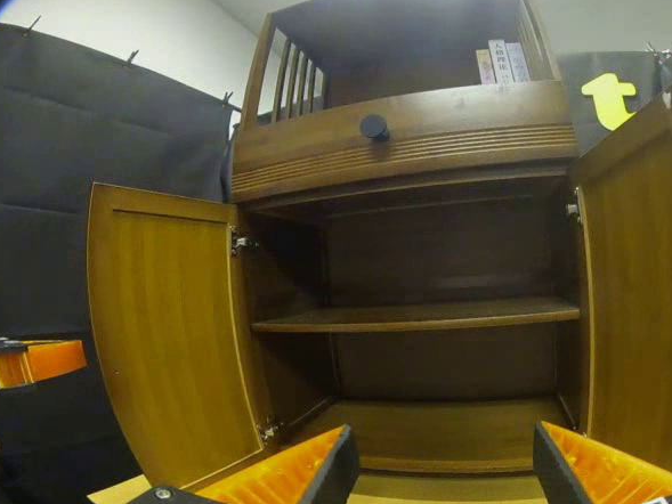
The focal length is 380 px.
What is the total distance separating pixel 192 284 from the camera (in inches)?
20.93

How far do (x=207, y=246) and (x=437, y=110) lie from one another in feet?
1.39

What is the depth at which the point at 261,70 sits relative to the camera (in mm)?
648

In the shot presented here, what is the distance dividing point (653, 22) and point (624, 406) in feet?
5.39

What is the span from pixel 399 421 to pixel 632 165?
2.408ft

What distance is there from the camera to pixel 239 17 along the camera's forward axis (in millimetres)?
1776

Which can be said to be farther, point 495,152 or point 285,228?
point 285,228

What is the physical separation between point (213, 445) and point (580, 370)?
23.52 inches

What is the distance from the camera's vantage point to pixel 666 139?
7.17 inches

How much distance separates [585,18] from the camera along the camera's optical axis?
0.95m

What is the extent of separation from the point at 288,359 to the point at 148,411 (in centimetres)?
36.4

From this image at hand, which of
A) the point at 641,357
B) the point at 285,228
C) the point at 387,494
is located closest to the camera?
the point at 641,357

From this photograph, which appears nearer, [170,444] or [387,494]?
[170,444]

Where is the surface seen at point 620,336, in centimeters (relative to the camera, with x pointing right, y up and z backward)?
(30.7, -10.9, -30.4)

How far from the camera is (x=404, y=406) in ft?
2.70

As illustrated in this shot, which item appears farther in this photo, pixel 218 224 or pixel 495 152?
pixel 218 224

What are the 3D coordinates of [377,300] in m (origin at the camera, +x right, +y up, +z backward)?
(0.100, -0.136, -0.897)

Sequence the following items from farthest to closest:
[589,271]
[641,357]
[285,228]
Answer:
[285,228]
[589,271]
[641,357]

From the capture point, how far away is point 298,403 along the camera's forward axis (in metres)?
0.75

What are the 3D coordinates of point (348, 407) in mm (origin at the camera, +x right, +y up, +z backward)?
(11, -444, -857)

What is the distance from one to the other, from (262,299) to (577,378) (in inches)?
22.55

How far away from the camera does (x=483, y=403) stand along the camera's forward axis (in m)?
0.76

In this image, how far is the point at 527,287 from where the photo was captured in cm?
72.9
